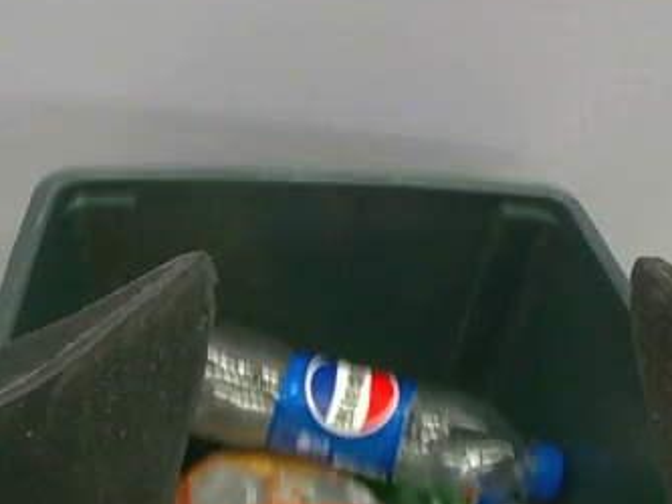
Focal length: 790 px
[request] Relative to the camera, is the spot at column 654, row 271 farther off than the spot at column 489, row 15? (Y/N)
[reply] N
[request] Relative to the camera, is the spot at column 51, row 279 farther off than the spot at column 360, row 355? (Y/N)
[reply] N
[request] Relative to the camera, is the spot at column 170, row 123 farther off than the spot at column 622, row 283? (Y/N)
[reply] Y
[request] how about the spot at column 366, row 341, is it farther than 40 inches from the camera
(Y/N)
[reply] N
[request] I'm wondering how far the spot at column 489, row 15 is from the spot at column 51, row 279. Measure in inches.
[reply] 11.5 inches
